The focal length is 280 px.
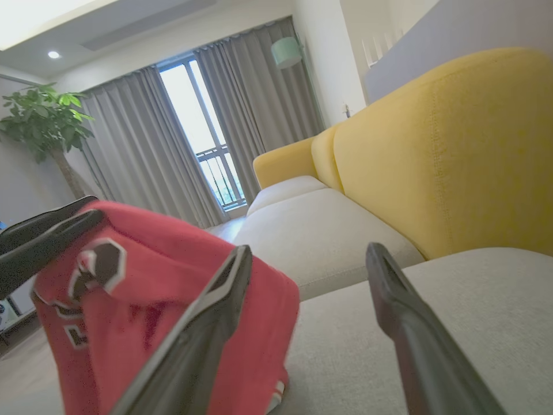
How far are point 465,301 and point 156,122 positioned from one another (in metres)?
3.917

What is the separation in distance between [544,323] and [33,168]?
12.550 ft

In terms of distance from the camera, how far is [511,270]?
1.142 feet

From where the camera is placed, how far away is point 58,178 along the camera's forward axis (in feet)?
10.528

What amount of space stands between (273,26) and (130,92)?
1.861 metres

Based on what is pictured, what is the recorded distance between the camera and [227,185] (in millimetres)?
3894

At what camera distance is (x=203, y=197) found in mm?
3798

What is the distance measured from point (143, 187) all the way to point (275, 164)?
6.364 ft

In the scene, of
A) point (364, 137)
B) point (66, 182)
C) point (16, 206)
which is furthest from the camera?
point (66, 182)

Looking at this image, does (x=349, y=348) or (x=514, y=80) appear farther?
(x=514, y=80)

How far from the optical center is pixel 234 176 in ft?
12.671

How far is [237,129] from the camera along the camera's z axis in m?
3.638

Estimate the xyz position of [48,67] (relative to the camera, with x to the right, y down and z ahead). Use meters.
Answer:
(-2.504, -1.538, 3.382)

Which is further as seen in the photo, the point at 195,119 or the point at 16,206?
the point at 195,119

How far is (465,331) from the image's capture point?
0.267 metres

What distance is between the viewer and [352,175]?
3.963 feet

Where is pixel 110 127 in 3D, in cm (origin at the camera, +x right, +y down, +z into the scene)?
(-199.6, -95.6, 368.3)

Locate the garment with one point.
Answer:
(155, 288)
